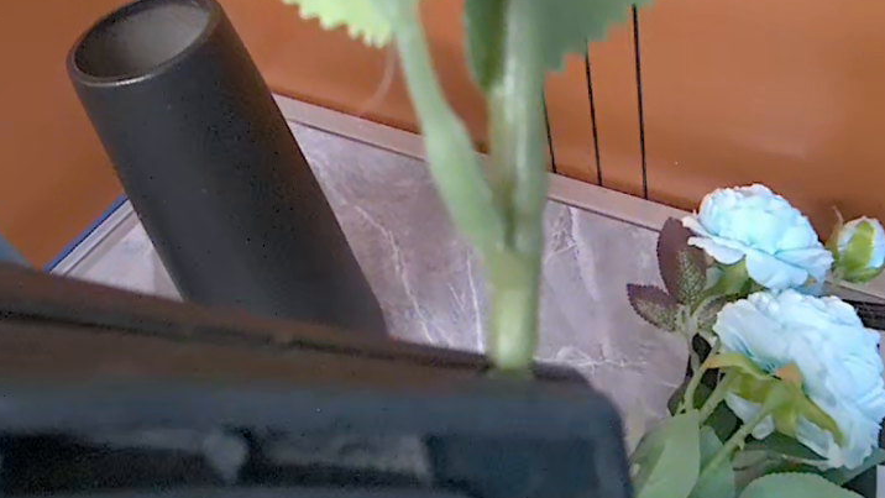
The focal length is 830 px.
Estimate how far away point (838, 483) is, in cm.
34.1
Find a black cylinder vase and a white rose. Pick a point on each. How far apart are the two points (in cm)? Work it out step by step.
Black cylinder vase: at (226, 198), depth ≈ 37.5 cm
White rose: at (804, 331), depth ≈ 32.9 cm
Gap across the image ≈ 24.9 cm
Depth gap = 37.5 - 32.9 = 4.6 cm
Straight-line distance = sqrt(gap across the image^2 + depth gap^2) = sqrt(24.9^2 + 4.6^2) = 25.3 cm
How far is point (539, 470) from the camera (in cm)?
6.6
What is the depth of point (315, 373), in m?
0.061
